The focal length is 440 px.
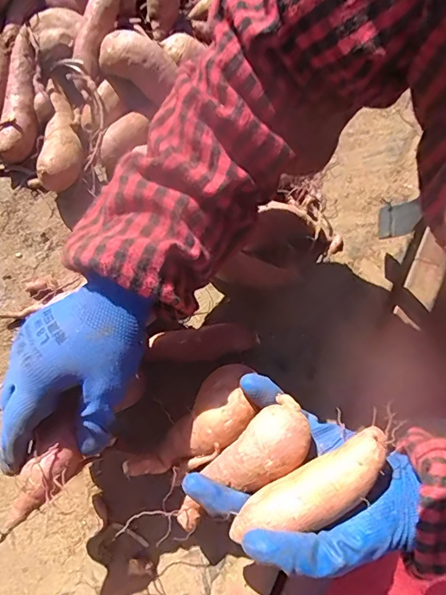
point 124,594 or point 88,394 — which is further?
point 124,594

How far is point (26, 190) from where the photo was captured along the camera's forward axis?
1.514 feet

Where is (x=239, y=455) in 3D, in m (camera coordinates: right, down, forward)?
(0.010, 0.114, 0.311)

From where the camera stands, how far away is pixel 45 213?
45.9cm

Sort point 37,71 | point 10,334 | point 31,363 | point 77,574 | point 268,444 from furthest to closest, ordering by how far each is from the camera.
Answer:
point 37,71, point 10,334, point 77,574, point 268,444, point 31,363

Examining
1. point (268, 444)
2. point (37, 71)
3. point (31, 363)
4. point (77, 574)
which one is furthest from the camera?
point (37, 71)

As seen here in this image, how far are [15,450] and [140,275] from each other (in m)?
0.146

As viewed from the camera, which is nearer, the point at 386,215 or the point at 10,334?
the point at 10,334

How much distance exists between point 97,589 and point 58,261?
0.311 m

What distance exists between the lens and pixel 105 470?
0.388 metres

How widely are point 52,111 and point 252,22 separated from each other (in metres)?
0.278

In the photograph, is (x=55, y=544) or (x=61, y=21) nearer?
(x=55, y=544)

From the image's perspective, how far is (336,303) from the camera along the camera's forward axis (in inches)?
18.67

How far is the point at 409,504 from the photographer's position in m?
0.299

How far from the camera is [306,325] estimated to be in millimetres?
462

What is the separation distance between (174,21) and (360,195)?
0.950ft

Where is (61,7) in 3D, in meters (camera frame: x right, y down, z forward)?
(-0.180, -0.317, 0.490)

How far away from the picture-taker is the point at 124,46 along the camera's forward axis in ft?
1.446

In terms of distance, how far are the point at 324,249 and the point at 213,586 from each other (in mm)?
343

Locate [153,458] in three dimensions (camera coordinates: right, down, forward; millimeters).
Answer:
(-56, 129, 337)

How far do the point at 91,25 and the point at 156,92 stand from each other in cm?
9.2

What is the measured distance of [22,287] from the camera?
427mm

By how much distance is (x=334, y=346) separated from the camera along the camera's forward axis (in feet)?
1.530
